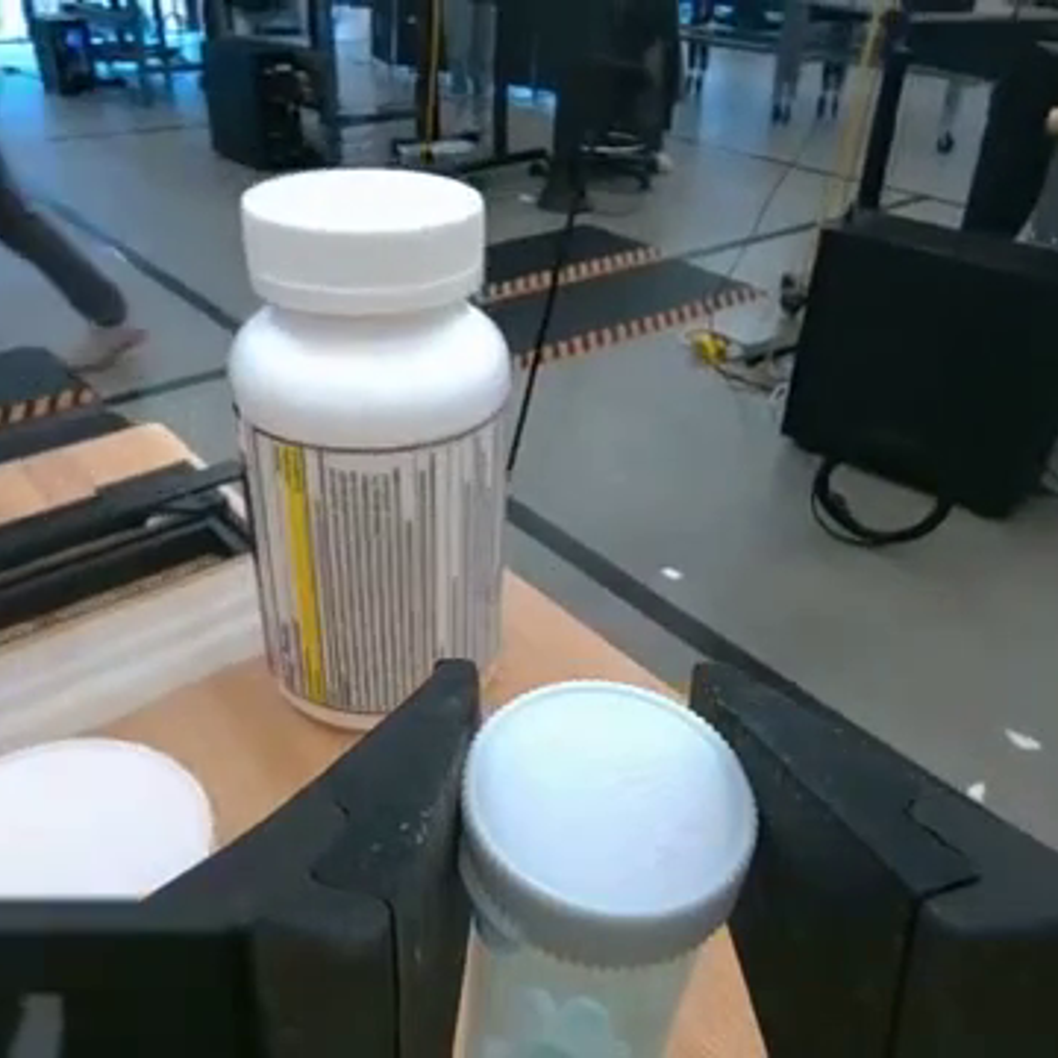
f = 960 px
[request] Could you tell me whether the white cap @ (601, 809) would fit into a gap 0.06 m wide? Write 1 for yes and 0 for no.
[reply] 1
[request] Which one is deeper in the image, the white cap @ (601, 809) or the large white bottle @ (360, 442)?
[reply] Farther: the large white bottle
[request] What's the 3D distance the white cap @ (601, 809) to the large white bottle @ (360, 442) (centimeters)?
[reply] ~13.8 cm
